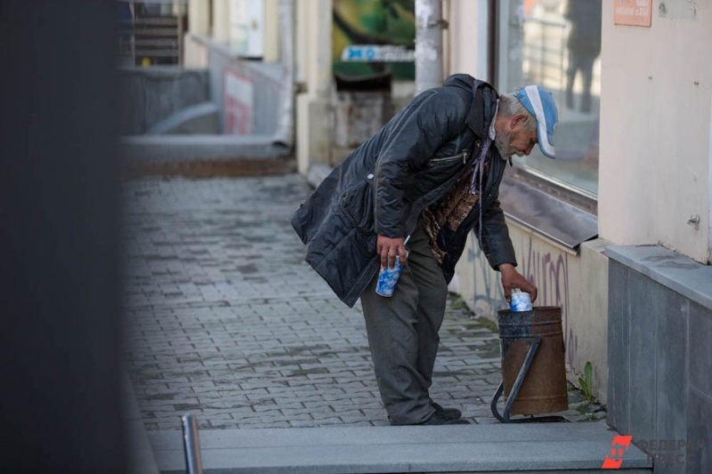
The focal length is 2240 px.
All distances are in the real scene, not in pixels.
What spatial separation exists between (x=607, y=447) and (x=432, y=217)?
1.37m

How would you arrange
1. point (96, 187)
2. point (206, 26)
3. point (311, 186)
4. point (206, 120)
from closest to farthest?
point (96, 187), point (311, 186), point (206, 120), point (206, 26)

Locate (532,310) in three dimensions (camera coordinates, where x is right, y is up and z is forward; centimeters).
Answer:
(72, -30, 910)

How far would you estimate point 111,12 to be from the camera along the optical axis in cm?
296

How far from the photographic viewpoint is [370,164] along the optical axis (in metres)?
9.06

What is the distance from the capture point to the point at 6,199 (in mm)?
2955

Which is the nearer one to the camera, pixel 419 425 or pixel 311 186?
pixel 419 425

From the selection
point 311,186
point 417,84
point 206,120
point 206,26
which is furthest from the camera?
point 206,26

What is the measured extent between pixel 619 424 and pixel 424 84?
6297mm

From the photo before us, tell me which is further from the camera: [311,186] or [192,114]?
[192,114]

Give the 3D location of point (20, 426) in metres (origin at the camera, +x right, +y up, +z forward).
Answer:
(-0.46, -0.26, 3.07)

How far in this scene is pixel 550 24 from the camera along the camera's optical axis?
47.4 feet

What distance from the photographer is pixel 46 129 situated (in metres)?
2.95

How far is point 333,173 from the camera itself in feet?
31.1

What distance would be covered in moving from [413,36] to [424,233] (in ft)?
56.7

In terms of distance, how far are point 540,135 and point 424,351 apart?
136 cm

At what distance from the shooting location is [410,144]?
8.53 m

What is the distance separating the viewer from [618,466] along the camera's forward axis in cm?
850

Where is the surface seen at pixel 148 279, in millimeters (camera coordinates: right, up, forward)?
(-1546, -318, 16641)

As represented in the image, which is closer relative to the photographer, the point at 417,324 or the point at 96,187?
the point at 96,187

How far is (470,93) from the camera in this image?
28.9ft

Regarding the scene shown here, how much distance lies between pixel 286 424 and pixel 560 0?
5.13 meters

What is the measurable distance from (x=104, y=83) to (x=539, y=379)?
21.0 feet
